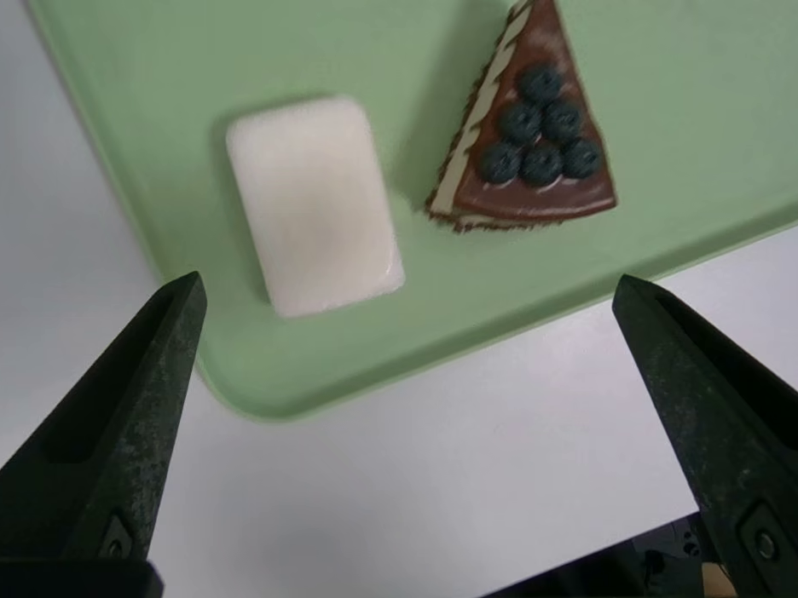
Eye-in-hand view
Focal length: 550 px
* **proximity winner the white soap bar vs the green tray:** white soap bar
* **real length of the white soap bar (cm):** 8.4
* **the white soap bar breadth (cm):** 5.9
